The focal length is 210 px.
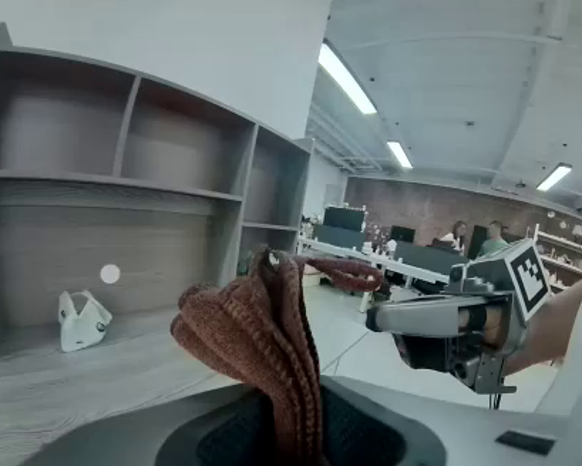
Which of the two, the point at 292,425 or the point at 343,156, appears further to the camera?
the point at 343,156

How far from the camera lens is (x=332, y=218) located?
117.86 inches

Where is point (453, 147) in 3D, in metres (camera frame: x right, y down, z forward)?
(2.974, -1.698, 3.387)

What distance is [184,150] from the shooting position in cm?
57.0

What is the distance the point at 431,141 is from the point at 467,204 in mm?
1912

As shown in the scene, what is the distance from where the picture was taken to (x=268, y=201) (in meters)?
0.841

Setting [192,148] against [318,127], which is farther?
[318,127]

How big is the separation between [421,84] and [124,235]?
128.76 inches

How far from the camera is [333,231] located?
9.552 feet

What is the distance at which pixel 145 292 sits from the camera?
53.5 cm

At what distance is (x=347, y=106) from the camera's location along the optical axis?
3174 millimetres

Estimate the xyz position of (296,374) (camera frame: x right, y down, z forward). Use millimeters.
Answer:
(2, 55, 73)

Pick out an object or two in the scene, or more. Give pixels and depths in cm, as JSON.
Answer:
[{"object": "cloth", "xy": [258, 341], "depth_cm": 8.1}]

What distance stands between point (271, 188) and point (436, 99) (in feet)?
9.902

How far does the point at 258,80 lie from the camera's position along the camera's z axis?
70.5 centimetres

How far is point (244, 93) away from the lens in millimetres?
676

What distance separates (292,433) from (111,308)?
633mm

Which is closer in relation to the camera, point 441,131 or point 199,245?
point 199,245
